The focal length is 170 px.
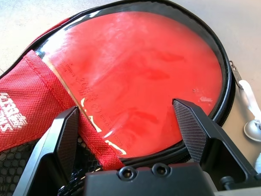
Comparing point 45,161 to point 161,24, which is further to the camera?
point 161,24

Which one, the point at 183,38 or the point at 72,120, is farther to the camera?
the point at 183,38

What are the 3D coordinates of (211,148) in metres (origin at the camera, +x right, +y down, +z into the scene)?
(0.039, 0.024, 0.080)

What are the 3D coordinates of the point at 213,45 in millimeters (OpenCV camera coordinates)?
(82, -52, 168)

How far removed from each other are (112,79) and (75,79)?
3.0cm

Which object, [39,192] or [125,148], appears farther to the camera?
[125,148]

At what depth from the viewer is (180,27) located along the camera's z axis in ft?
0.57

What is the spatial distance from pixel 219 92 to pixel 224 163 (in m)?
0.09

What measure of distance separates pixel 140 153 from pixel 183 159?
0.100 ft

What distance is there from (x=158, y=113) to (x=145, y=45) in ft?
0.22

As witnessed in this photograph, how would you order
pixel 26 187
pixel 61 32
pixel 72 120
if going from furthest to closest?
pixel 61 32 > pixel 72 120 > pixel 26 187

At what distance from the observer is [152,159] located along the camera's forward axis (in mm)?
113

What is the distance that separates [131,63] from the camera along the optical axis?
14.7 cm

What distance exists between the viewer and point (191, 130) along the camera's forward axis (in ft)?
0.32

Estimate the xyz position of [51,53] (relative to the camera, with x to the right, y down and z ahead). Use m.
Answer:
(-0.066, -0.037, 0.138)

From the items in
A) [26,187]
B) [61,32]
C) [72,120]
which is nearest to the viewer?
[26,187]

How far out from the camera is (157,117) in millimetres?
129

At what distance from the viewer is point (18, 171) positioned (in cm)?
9.7

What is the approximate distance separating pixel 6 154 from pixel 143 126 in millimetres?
89

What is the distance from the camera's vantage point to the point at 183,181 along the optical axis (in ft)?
0.19

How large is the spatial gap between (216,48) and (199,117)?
0.10 meters

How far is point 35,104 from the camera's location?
0.11 meters

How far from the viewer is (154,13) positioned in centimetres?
17.8
